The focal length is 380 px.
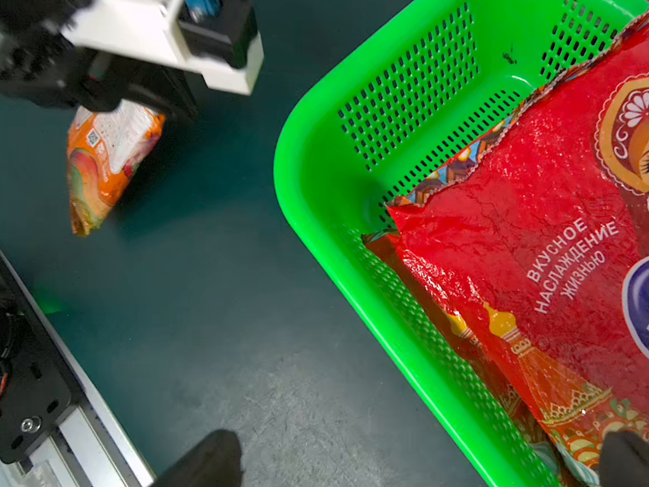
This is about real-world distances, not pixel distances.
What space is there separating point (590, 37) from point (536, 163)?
5.30 inches

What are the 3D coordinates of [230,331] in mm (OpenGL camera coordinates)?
(-76, -71, -354)

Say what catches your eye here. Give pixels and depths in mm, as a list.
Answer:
- red candy bag (620, 238): 183 mm
- green basket (416, 88): 294 mm
- orange bag (110, 168): 375 mm

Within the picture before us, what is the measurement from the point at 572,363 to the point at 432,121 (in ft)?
0.727

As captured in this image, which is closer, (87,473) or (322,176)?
(322,176)

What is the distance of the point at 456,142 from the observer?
0.332 metres

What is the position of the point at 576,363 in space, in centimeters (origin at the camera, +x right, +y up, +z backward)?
(14.1, -6.3, -18.5)

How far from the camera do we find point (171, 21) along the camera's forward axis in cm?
24.3

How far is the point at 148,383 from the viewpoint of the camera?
1.195 feet

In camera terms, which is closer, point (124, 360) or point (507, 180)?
point (507, 180)

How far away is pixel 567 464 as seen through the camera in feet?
0.660

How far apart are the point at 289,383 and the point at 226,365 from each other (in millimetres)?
58

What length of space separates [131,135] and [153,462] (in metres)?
0.251

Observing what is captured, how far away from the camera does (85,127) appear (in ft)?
1.284

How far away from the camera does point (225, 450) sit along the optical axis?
0.098 metres

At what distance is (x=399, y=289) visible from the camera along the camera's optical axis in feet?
0.865

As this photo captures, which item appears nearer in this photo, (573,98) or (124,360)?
(573,98)

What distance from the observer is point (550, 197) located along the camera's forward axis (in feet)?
0.657
